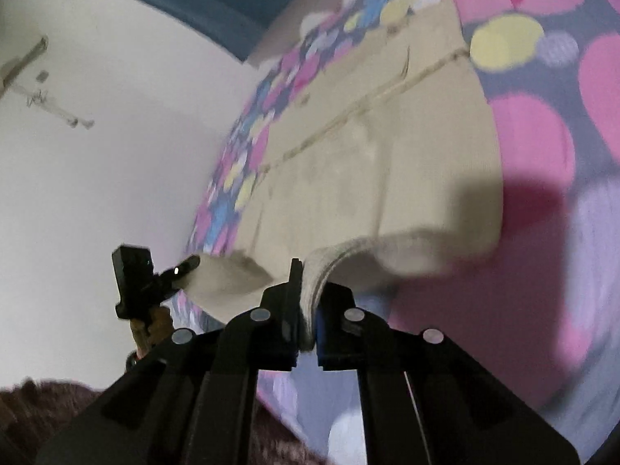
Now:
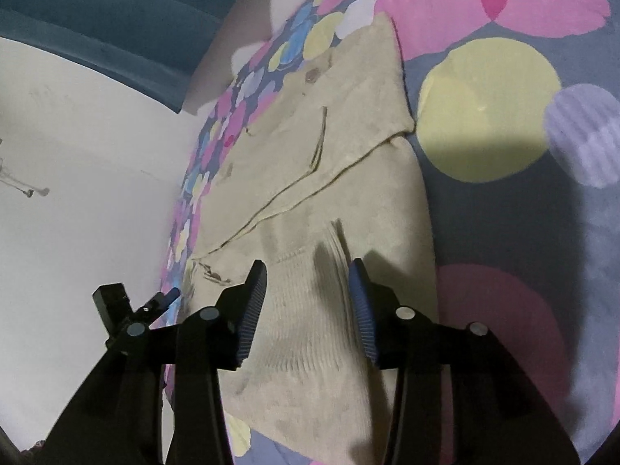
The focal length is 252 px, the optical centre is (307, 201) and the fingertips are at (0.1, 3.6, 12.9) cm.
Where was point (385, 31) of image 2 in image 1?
[450, 7]
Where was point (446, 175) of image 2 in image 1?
[489, 71]
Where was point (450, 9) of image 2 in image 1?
out of view
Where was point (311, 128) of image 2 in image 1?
[398, 57]
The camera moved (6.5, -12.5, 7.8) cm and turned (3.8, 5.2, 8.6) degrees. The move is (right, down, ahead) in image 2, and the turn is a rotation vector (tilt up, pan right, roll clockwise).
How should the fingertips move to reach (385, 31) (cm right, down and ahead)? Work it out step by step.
Same point in image 1: (450, 7)
Lens distortion: too large to triangulate
Depth: about 18.5 cm
Right of the camera: about 7.2 cm
Down from the camera: about -15.7 cm
Offset = (right, down, depth) - fingertips = (7.2, -15.7, 18.5) - (0.1, 3.6, 12.9) = (7.1, -19.3, 5.6) cm
Would the fingertips close on that exact spot? no
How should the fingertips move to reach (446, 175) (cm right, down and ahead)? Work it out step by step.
Same point in image 1: (489, 71)
Lens distortion: too large to triangulate
Depth: about 11.5 cm
Right of the camera: about 7.2 cm
Down from the camera: about -1.3 cm
Offset = (right, down, depth) - fingertips = (7.2, -1.3, 11.5) - (0.1, 3.6, 12.9) = (7.1, -4.9, -1.4) cm
Would the fingertips close on that exact spot? no
